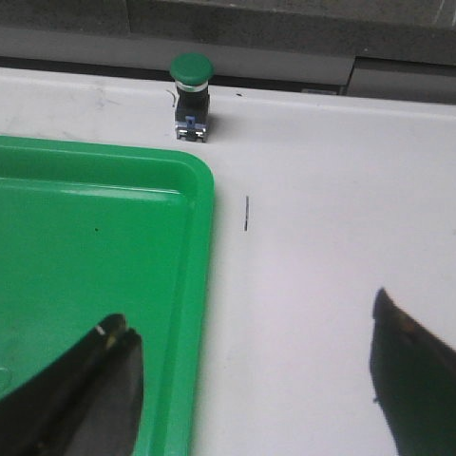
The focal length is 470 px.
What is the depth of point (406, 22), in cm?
43.7
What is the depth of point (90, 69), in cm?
51.0
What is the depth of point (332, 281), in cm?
38.2
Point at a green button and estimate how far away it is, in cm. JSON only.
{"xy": [191, 68], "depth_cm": 40.5}
